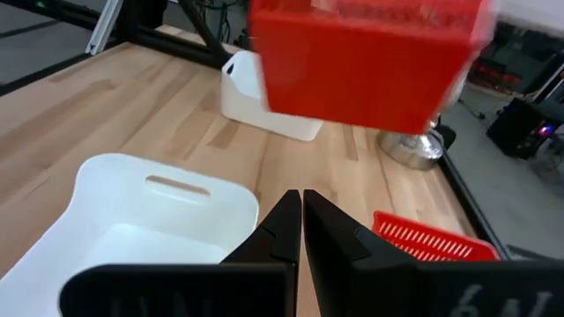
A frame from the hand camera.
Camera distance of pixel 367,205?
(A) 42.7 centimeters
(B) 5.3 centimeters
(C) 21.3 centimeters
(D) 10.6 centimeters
(A)
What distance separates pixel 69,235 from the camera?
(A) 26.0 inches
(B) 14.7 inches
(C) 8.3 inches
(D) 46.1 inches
(C)
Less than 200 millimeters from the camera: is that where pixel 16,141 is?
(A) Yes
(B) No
(B)
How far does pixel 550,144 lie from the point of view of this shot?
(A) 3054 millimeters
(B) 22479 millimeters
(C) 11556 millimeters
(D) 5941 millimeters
(A)
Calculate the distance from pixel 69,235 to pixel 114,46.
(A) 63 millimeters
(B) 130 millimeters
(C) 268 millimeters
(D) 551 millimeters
(D)
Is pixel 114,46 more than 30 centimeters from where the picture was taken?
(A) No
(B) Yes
(B)
